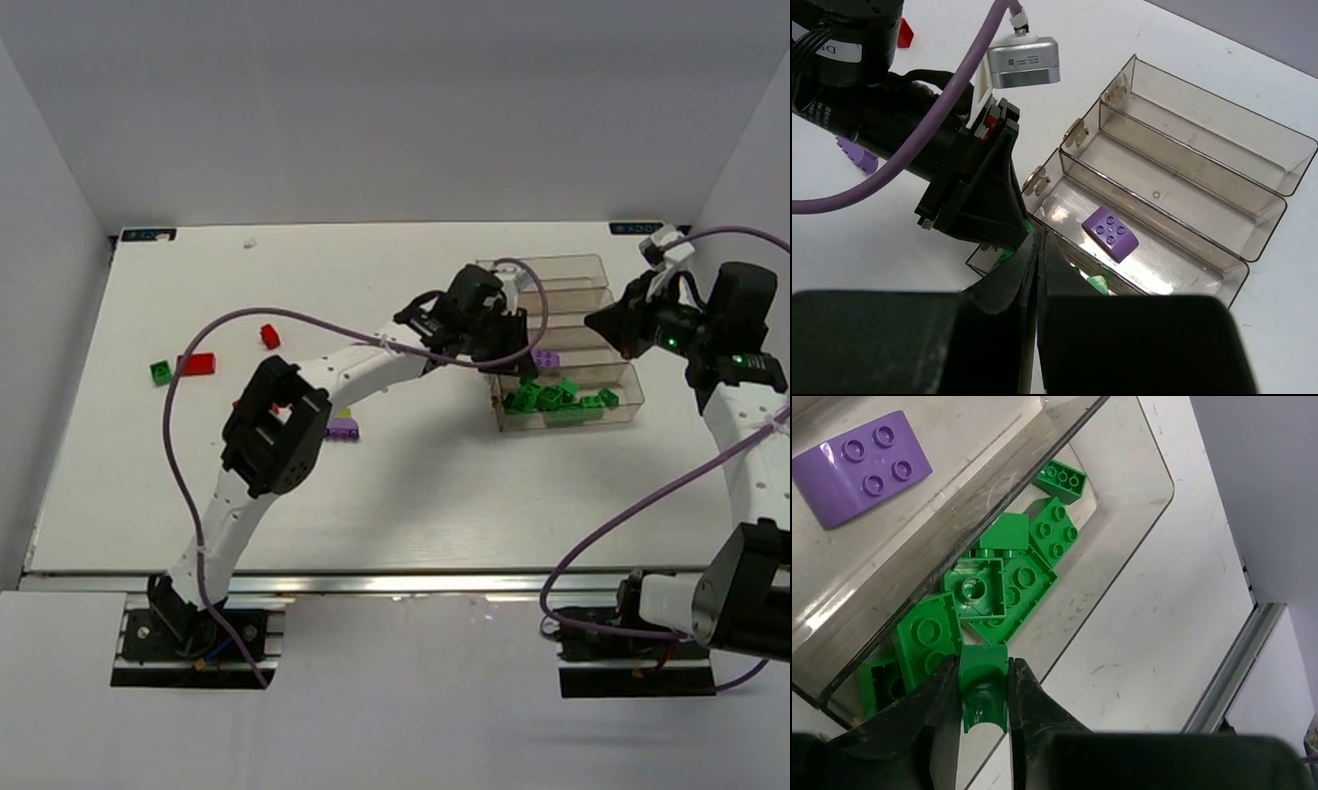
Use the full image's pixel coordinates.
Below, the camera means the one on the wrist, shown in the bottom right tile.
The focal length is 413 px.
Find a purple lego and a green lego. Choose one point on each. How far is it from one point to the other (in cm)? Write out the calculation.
Purple lego: at (864, 464), depth ≈ 18.0 cm
Green lego: at (985, 702), depth ≈ 13.8 cm
Offset across the image ≈ 11.1 cm
Depth offset = 18.0 − 13.8 = 4.2 cm
Distance = √(offset across the image² + depth offset²) = √(11.1² + 4.2²) = 11.9 cm
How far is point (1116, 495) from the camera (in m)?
0.285
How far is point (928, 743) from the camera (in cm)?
9.0
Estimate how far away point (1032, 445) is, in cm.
22.3
